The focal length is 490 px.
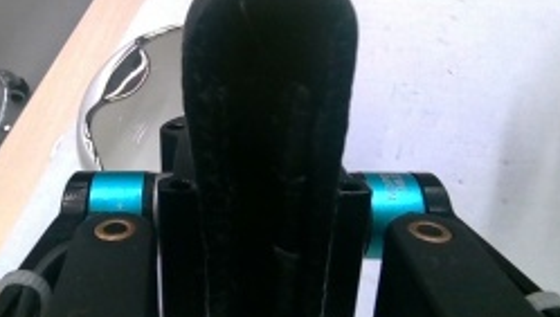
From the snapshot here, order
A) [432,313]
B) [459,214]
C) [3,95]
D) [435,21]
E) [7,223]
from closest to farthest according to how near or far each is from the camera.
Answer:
[432,313] < [459,214] < [7,223] < [435,21] < [3,95]

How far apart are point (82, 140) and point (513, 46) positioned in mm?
330

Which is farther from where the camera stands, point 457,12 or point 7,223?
point 457,12

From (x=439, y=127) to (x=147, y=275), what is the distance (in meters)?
0.338

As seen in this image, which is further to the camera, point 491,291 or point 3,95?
point 3,95

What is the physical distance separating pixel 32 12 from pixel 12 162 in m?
1.262

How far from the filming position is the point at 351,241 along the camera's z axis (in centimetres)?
9.0

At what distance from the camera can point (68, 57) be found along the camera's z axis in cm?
47.2

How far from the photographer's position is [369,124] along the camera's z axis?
38.0cm

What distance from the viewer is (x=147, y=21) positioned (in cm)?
46.4

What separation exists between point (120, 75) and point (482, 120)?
10.09 inches

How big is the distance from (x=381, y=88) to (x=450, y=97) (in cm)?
5.0

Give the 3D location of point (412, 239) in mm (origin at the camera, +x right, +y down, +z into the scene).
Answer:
(20, 13, 80)

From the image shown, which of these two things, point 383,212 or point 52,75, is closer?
point 383,212

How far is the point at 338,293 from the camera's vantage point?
9.2cm

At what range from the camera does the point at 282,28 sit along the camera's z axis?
0.211 ft

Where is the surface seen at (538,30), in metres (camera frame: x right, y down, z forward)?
(0.198, -0.100, 0.411)

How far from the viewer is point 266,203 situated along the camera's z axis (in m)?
0.074

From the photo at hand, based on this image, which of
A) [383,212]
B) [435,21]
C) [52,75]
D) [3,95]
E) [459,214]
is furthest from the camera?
[3,95]

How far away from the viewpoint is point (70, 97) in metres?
0.444

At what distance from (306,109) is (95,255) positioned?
3.7cm

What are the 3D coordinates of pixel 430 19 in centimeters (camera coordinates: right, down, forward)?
(12.3, -11.6, 42.7)

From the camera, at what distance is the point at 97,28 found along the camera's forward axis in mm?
486
